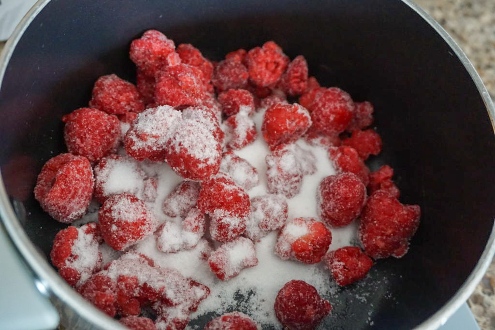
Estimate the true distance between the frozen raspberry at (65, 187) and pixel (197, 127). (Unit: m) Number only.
0.05
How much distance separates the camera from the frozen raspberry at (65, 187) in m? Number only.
0.21
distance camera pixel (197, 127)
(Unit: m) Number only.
0.22
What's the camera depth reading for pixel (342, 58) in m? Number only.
0.25
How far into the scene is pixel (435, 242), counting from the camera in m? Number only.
0.22
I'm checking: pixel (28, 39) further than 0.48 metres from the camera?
No.
